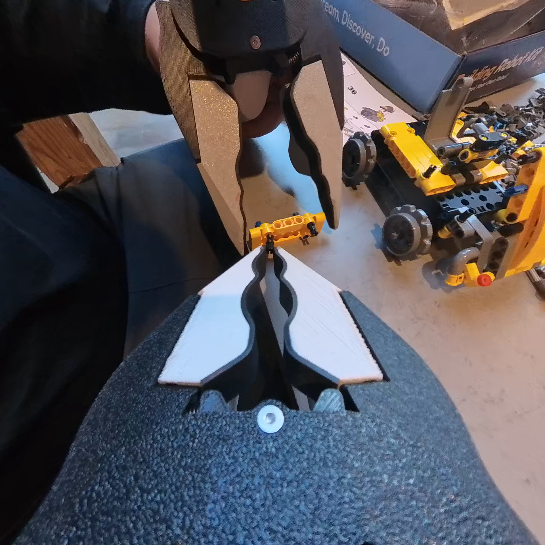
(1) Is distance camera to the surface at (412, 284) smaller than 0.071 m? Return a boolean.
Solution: false
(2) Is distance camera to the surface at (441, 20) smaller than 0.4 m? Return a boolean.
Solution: true
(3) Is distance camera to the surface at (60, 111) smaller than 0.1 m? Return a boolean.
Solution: false
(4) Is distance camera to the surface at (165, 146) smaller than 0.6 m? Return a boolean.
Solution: true
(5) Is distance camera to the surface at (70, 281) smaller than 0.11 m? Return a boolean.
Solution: false
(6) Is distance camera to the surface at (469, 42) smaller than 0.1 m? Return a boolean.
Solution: false
